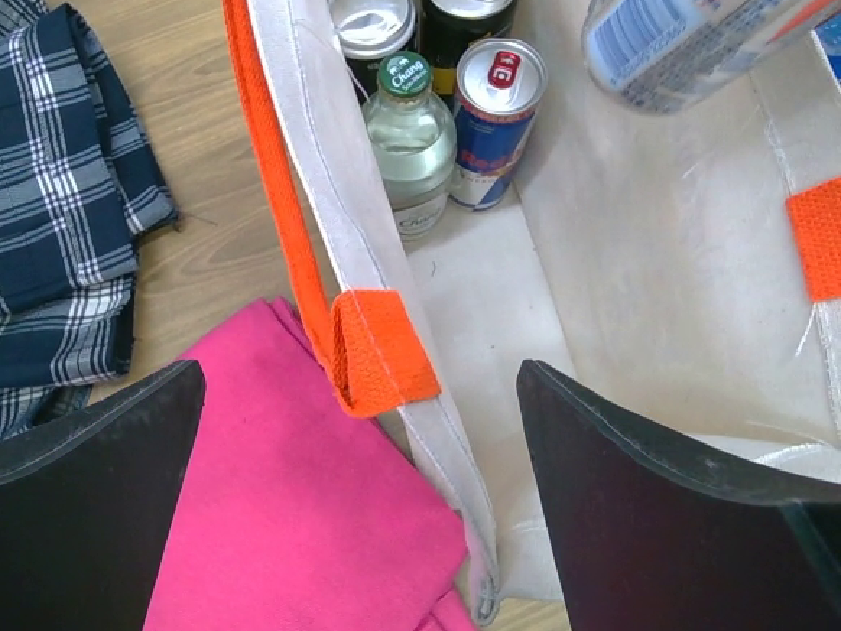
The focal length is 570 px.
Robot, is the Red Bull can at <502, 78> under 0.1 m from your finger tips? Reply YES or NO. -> NO
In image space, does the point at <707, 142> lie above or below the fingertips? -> above
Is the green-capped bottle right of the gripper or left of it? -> right
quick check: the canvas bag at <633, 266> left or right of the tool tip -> right
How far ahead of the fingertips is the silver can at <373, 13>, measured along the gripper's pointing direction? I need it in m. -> 0.245 m
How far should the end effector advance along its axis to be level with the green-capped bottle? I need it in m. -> 0.187 m
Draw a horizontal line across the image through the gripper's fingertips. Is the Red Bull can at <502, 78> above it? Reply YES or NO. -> YES
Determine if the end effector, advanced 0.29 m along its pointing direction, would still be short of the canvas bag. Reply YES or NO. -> NO
